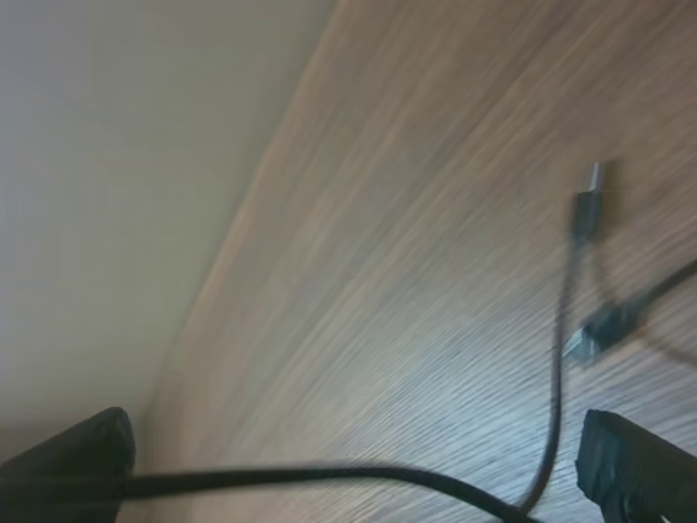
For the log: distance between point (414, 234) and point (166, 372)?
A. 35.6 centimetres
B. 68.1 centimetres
B

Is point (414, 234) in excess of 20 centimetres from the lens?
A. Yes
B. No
A

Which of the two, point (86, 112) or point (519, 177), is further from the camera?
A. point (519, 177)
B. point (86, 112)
B

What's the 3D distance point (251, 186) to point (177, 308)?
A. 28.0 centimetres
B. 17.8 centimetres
A

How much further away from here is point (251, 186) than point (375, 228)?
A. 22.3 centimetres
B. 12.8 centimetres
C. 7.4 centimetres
A

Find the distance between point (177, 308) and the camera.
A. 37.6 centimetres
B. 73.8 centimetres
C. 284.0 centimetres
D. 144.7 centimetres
B

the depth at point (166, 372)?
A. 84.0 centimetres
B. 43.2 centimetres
A

